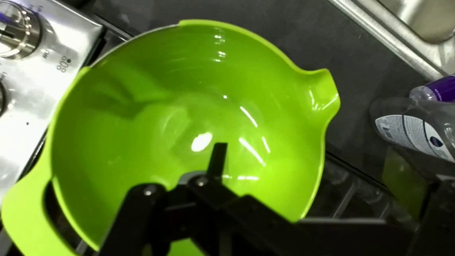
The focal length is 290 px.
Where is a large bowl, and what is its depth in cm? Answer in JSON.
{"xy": [181, 110], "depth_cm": 26.8}
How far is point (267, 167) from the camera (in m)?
0.28
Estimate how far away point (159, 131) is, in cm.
26.5
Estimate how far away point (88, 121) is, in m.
0.21
